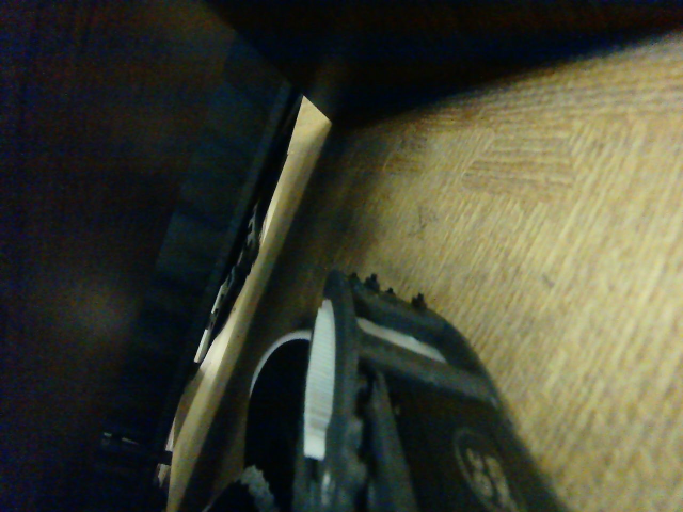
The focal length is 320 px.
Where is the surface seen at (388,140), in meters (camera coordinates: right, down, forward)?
(0.033, -0.045, 0.143)

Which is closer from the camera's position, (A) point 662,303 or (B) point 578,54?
(A) point 662,303

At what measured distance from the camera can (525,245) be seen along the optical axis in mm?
67

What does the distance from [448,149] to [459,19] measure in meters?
0.037

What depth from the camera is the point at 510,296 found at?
0.066 metres

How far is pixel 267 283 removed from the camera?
0.252m

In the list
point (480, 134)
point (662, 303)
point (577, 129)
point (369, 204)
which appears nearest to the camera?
point (662, 303)

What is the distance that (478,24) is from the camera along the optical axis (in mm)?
85

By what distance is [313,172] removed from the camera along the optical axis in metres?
0.246

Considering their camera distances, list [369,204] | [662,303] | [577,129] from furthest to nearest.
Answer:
[369,204], [577,129], [662,303]

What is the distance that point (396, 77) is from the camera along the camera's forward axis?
13.4cm

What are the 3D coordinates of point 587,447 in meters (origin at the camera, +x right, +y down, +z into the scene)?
(0.042, 0.033, 0.047)

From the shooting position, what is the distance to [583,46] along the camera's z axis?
71mm

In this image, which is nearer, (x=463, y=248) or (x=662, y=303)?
(x=662, y=303)

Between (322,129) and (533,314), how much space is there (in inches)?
9.21

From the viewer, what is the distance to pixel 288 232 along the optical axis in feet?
0.820

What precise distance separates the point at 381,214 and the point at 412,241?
27 mm

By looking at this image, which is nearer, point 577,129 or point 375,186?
point 577,129

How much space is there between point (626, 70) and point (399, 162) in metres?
0.072

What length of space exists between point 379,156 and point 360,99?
0.052m

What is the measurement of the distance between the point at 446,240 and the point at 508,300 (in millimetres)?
26

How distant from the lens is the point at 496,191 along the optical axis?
79 mm

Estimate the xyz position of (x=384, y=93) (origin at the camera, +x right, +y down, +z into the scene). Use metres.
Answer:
(0.033, -0.071, 0.153)
